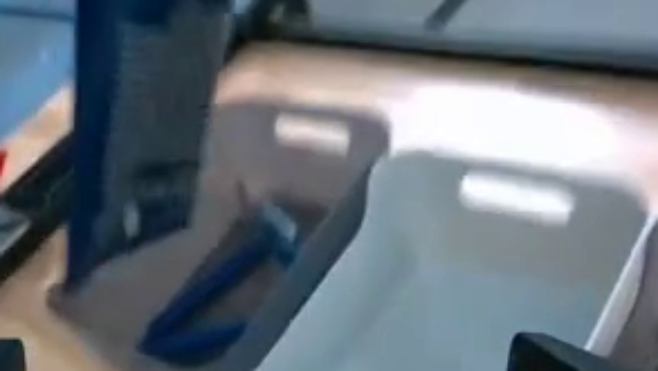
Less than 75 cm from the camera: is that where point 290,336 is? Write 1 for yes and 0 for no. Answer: 1
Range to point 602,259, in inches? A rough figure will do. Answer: Approx. 15 in
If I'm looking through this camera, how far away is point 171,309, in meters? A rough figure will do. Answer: Approx. 0.47 m
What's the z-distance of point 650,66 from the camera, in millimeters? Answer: Approx. 521 mm
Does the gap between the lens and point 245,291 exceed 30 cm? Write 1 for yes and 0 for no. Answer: 1
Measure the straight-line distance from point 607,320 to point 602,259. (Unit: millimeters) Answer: Approx. 80 mm
